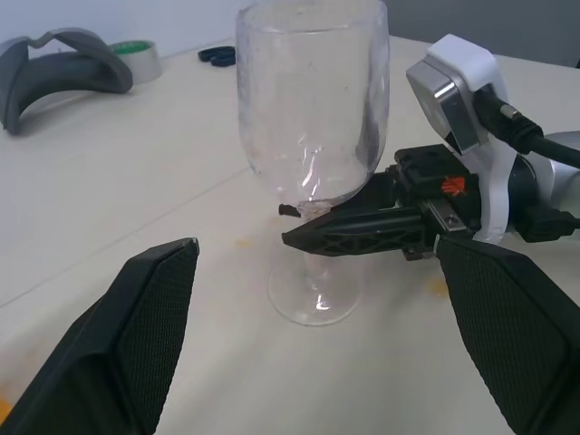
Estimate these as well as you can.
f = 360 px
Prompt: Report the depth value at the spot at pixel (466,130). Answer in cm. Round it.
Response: 15

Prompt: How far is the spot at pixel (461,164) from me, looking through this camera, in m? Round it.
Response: 0.19

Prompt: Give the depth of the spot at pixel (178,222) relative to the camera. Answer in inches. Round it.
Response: 12

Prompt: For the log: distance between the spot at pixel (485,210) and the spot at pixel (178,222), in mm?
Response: 232

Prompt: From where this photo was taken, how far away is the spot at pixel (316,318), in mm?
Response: 234

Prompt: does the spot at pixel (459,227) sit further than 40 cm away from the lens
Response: No.

